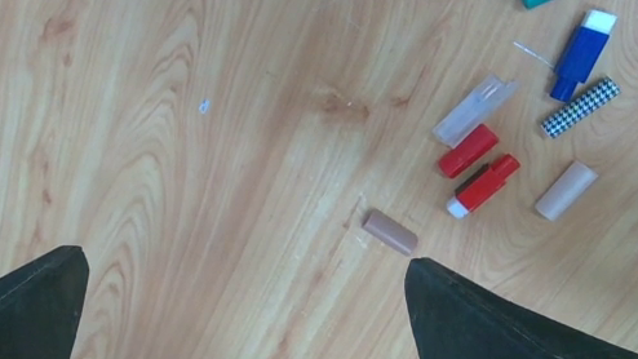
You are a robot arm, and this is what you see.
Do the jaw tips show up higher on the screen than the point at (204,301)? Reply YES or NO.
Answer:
YES
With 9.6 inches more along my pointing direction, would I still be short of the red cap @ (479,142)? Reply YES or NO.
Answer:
NO
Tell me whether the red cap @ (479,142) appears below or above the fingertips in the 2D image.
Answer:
above
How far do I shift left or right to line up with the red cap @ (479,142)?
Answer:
right by 4.6 inches
